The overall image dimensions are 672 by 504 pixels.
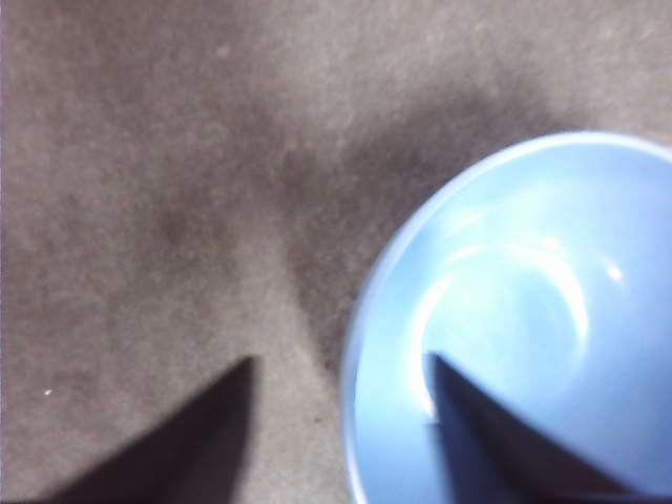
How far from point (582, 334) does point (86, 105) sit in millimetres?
182

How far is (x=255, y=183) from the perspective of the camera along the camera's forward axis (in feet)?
0.524

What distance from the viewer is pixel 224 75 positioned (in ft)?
0.515

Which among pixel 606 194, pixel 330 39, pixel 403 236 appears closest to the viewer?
pixel 403 236

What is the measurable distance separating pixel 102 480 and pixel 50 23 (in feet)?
0.455

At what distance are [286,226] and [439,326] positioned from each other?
0.062 metres

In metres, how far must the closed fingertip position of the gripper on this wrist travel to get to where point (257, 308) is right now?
0.049

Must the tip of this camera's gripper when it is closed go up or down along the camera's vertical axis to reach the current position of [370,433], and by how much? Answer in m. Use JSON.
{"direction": "down", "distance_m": 0.023}

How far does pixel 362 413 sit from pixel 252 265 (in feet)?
0.195

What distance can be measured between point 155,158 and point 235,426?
0.094 meters

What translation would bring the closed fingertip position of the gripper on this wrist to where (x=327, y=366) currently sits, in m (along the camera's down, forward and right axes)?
(0.010, 0.043, -0.007)

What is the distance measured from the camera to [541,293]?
6.62 inches

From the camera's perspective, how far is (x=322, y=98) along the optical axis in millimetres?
164

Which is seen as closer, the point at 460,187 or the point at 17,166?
the point at 460,187

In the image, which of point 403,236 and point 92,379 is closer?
point 403,236

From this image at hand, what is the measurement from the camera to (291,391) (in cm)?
16.3

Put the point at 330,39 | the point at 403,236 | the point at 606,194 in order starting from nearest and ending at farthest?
1. the point at 403,236
2. the point at 606,194
3. the point at 330,39

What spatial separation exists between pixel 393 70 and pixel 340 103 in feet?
0.075

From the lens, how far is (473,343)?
16.5cm

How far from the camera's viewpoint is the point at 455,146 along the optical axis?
0.175 meters

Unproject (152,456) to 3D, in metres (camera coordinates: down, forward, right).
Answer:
(0.033, 0.077, -0.031)

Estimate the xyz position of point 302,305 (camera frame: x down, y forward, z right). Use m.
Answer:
(0.018, 0.164, -0.014)

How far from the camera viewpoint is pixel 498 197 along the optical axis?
0.470 feet

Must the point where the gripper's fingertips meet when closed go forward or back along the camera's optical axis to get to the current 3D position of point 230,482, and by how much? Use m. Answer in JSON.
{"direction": "back", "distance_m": 0.026}

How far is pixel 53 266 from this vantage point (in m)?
0.147

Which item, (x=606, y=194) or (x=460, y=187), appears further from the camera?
(x=606, y=194)

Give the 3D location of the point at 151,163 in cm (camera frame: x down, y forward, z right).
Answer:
(-2.9, 15.3, -6.1)
